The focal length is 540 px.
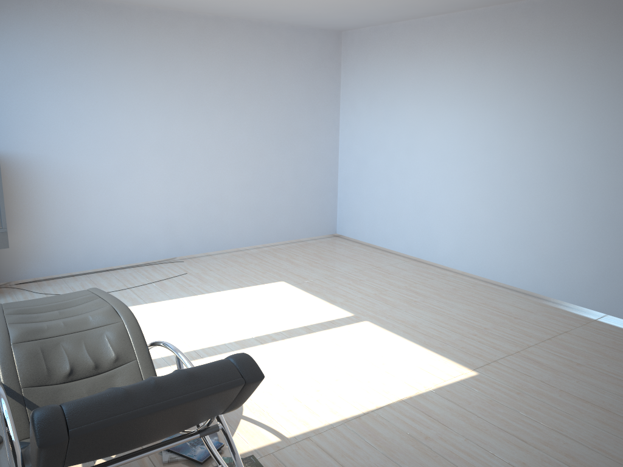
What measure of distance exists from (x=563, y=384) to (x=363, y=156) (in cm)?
440

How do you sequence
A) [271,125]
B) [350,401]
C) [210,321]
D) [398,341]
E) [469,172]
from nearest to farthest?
[350,401]
[398,341]
[210,321]
[469,172]
[271,125]

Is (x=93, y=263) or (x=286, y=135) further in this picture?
(x=286, y=135)

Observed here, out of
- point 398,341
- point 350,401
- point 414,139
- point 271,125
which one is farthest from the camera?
point 271,125

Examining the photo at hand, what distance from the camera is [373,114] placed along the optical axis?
722 centimetres

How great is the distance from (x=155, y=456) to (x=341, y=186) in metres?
5.54

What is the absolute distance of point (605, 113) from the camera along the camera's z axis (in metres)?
4.82

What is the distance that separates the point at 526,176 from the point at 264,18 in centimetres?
360

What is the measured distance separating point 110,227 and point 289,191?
246 centimetres

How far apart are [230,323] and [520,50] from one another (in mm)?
3899

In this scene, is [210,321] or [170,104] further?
[170,104]

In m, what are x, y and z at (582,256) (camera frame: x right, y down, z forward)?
(2.58, 0.22, 5.13)

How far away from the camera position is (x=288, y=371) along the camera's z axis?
389cm

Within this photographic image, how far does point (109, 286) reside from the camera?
570 cm

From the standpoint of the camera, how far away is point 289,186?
7509 mm

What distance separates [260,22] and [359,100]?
1665 millimetres

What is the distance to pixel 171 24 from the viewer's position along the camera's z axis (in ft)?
20.2

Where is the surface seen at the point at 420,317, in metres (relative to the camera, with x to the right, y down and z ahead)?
(1.01, 0.77, 4.98)

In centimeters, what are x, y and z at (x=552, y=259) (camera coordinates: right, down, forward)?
(240, 26, 539)

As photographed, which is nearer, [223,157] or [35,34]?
[35,34]

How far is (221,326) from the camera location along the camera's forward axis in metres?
4.68

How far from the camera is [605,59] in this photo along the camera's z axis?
4.76 meters

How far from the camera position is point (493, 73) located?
5689 mm
